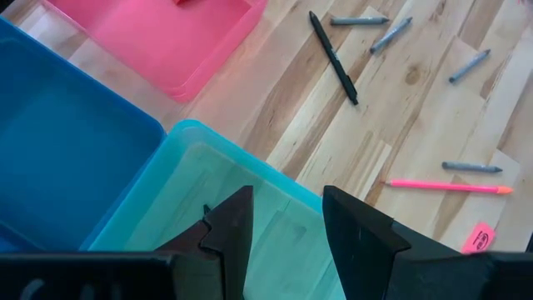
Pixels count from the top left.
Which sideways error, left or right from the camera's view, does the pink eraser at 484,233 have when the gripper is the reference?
right
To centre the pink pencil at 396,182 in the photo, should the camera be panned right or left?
right
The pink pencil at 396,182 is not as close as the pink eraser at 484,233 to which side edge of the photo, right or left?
right
